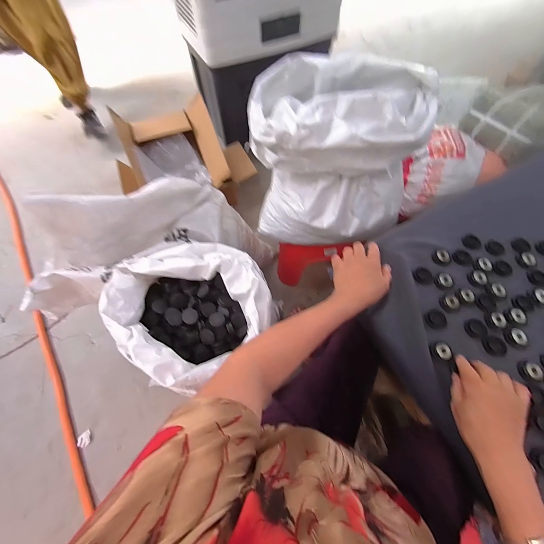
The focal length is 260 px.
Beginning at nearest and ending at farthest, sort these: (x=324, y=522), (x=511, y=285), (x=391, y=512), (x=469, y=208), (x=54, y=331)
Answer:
(x=324, y=522)
(x=391, y=512)
(x=511, y=285)
(x=54, y=331)
(x=469, y=208)

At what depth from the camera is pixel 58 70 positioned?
1.199 metres

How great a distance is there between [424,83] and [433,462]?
711 millimetres

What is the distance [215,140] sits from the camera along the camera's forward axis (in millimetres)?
1021

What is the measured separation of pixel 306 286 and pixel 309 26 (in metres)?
0.979

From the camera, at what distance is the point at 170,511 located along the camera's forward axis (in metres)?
0.150

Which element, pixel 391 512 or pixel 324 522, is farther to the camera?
pixel 391 512

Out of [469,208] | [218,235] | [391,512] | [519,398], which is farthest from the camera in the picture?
[469,208]

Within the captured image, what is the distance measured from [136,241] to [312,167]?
1.674 ft

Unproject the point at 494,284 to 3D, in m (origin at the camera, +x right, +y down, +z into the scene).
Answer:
(0.398, 0.023, 0.461)

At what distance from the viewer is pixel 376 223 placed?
27.58 inches

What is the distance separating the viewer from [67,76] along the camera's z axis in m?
1.216

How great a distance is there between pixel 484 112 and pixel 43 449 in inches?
68.86

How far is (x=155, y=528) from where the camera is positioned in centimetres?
14.1

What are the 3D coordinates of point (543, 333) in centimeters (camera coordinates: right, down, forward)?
(45.3, 10.3, 43.0)

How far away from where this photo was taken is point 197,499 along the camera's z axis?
163 mm

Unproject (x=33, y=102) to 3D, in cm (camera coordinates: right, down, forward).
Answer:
(-144.5, -102.6, 155.8)

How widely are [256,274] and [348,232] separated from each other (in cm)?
29.7

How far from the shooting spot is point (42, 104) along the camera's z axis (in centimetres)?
155.1

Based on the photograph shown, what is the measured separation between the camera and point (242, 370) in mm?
323

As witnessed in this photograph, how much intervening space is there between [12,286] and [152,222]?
77.6 centimetres

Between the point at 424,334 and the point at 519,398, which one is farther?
the point at 424,334

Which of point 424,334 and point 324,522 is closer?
point 324,522
